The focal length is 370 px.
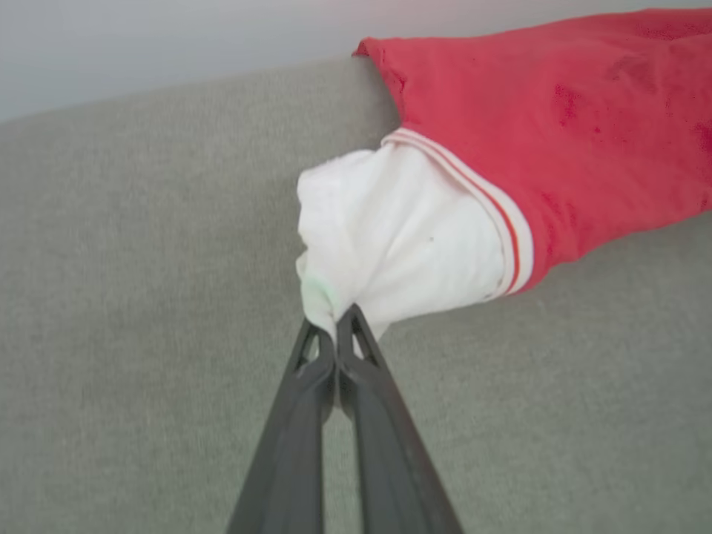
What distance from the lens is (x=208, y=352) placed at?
0.204 metres

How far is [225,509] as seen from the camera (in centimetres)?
17.9

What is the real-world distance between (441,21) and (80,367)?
0.412 m

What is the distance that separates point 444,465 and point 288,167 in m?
0.199

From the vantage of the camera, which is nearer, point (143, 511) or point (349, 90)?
point (143, 511)

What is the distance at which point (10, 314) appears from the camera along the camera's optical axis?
213 mm

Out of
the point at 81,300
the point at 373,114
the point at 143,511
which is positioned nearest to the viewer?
the point at 143,511

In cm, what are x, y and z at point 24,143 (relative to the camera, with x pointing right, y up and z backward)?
(-25.5, 9.5, -25.5)

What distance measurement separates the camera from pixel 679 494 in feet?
0.594

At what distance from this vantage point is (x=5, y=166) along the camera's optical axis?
249 mm

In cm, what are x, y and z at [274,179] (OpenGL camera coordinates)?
(-5.5, 5.9, -24.2)

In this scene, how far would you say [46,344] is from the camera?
206mm

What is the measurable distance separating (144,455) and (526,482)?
7.75 inches

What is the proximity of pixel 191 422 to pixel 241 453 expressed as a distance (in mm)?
32

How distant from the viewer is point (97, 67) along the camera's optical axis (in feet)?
1.049

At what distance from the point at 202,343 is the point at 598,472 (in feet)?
0.719

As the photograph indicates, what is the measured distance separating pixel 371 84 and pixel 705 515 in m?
0.320

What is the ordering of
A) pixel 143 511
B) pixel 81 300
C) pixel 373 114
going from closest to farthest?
pixel 143 511, pixel 81 300, pixel 373 114

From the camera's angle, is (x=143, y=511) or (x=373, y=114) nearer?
(x=143, y=511)

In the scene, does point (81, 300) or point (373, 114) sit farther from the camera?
point (373, 114)

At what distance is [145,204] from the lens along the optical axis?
23.8 cm

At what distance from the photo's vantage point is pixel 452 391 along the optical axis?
19.6 centimetres

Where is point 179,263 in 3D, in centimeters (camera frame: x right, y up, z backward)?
(-11.2, 0.2, -22.2)
